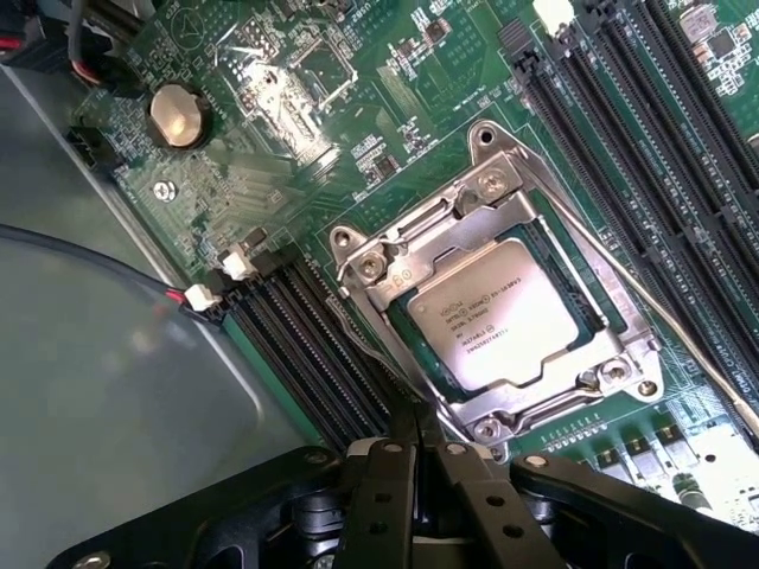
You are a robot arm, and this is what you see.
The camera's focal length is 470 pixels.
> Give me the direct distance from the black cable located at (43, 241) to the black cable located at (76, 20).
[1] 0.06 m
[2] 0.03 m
[1] 0.06 m
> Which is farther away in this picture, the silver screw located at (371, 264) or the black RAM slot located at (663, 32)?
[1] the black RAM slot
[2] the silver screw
[2] the silver screw
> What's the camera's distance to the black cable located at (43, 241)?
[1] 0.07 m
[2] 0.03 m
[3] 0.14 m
[3] 0.14 m
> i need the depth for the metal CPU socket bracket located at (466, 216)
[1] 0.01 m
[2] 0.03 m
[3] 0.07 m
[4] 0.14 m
[4] 0.14 m
